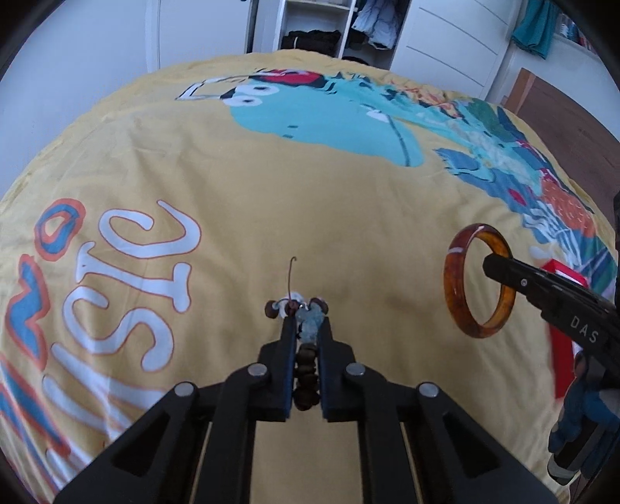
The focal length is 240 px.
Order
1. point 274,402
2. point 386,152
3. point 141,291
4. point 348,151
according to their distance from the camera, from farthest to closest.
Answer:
point 386,152 → point 348,151 → point 141,291 → point 274,402

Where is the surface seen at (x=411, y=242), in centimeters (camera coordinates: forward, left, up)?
(21.5, -9.7, 1.0)

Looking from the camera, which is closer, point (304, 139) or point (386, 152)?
point (304, 139)

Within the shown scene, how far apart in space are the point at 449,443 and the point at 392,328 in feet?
0.422

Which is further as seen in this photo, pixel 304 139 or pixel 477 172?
pixel 477 172

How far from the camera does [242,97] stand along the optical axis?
1.171 ft

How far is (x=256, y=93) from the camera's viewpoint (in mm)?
378

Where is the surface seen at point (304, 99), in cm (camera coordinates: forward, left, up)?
(38.3, 1.0, 28.7)

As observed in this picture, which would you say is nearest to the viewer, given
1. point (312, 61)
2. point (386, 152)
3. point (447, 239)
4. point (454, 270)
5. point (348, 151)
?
point (454, 270)

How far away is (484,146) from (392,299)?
2.007ft

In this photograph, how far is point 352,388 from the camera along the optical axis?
69mm

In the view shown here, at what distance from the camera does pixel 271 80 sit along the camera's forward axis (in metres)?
0.446

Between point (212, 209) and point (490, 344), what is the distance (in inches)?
11.39

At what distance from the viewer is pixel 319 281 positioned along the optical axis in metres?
0.178

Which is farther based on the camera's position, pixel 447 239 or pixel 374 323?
pixel 447 239

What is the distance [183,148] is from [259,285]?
20.3cm

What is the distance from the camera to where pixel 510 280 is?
117 millimetres

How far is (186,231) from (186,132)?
0.587ft

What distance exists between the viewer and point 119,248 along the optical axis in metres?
0.152

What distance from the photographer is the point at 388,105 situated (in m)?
0.458

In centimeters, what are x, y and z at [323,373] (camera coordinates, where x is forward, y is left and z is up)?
(7.6, -0.5, -4.2)

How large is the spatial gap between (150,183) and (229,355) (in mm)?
186

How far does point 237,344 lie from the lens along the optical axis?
0.457 feet
